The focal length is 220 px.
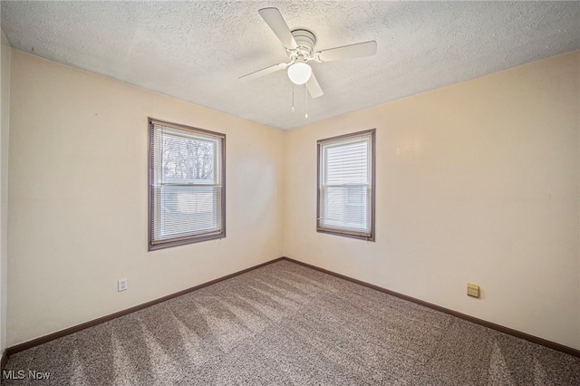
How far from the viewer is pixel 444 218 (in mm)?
2379

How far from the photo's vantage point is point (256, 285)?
9.78 feet

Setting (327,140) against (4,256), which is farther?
(327,140)

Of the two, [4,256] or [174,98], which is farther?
[174,98]

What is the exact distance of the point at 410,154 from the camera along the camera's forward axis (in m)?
2.61

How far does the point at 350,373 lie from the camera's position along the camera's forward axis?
5.20ft

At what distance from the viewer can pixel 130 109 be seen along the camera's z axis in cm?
231

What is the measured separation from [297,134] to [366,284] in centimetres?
262

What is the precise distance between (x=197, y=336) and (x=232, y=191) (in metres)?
1.87

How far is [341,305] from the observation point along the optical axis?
99.0 inches

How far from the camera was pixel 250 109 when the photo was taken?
3.02 metres

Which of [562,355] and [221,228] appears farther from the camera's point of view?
[221,228]

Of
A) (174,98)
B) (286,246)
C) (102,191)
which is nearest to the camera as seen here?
(102,191)

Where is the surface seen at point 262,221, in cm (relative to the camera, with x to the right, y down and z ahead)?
(-47, 49, 372)

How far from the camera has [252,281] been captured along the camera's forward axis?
3121 millimetres

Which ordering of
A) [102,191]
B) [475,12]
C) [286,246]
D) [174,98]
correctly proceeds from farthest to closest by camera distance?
1. [286,246]
2. [174,98]
3. [102,191]
4. [475,12]

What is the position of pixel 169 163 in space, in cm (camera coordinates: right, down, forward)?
(-147, -36, 264)

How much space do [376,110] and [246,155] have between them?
199 centimetres

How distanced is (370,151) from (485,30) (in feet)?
5.20

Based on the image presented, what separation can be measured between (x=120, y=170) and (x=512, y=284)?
3982 mm

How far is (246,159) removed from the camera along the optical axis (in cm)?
345

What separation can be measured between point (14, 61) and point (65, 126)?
0.54m

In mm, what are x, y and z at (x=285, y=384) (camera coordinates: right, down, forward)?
(-28, 1318, 1489)
